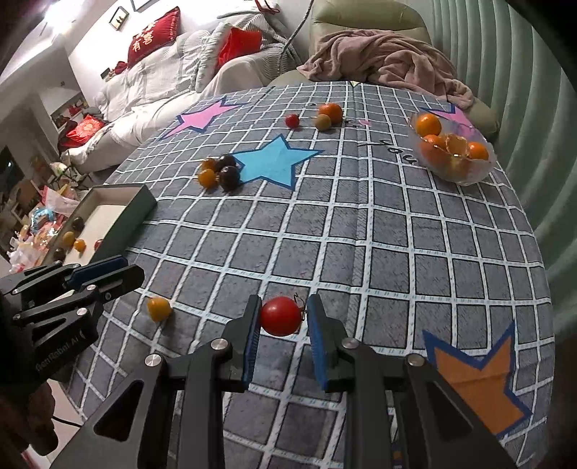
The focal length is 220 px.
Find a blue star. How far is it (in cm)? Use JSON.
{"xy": [273, 162], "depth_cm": 26.7}
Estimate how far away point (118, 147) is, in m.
1.259
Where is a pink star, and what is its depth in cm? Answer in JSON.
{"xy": [197, 121], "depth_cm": 43.8}
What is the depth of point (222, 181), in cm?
23.9
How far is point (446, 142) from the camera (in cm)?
18.5
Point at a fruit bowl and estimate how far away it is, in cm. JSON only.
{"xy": [459, 155], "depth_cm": 17.7}
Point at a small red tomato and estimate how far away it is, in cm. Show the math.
Pixel: (281, 318)
Opposite edges: (278, 296), (282, 336)
Apparent span = √((282 - 278)² + (336 - 296)²) = 40 px
Physical span ≈ 2.1 cm
Depth = focal length × physical span / apparent span = 220 × 2.1 / 40 = 11.6 cm
